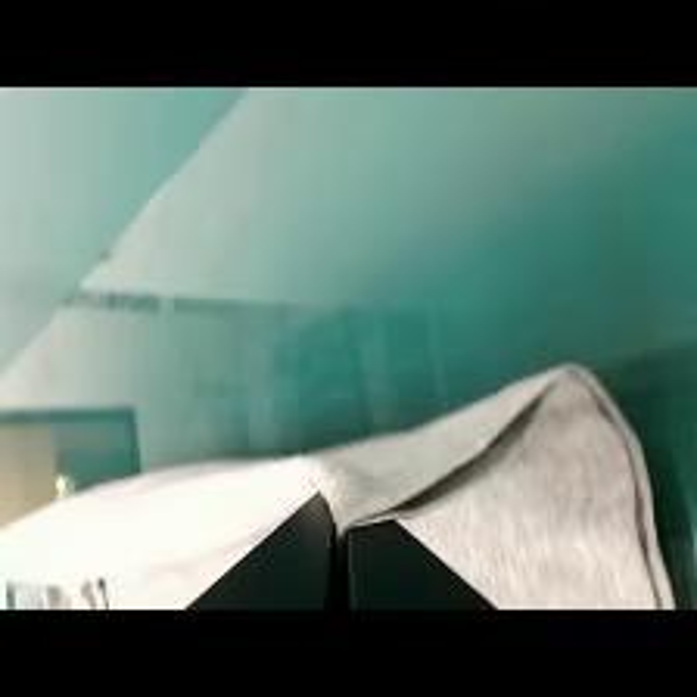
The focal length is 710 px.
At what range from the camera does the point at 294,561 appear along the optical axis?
14.5 cm

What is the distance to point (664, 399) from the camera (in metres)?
0.208

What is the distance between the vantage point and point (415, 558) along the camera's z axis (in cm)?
14.6

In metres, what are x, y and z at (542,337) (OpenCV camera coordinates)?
(0.081, -0.017, 0.241)

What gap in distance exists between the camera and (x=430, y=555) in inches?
5.84

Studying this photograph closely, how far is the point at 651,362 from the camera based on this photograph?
21.1cm

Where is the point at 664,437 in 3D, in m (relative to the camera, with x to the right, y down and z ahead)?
(0.105, 0.015, 0.208)

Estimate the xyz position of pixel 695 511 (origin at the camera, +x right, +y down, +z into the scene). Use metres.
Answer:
(0.110, 0.035, 0.201)

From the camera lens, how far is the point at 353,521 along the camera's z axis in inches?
6.59

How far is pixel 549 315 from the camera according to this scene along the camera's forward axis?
23.9 centimetres

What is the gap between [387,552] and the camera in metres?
0.149

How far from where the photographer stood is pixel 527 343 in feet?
0.806
